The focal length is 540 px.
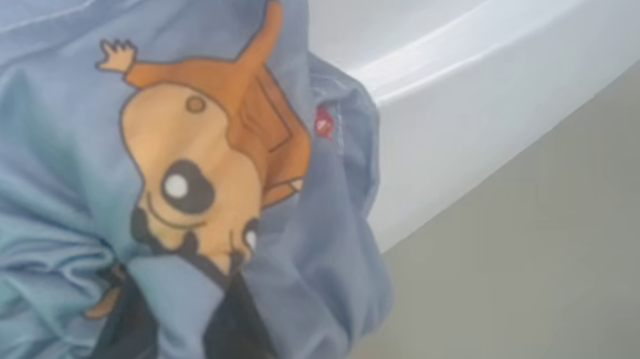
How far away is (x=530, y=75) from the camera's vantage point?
0.27 meters

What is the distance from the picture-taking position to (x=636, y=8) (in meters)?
0.25

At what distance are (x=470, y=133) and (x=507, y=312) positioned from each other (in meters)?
0.35

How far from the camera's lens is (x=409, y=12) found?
0.23 metres

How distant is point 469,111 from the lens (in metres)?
0.28

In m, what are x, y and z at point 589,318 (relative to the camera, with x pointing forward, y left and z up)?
(0.656, -0.282, -0.148)

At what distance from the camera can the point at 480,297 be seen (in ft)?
1.94

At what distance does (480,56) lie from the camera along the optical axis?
25.0 cm

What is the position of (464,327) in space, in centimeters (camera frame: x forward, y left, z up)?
(56.1, -13.3, -14.0)

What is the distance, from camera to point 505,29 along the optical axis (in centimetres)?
24.5

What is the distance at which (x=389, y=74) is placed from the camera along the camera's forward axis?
250 mm
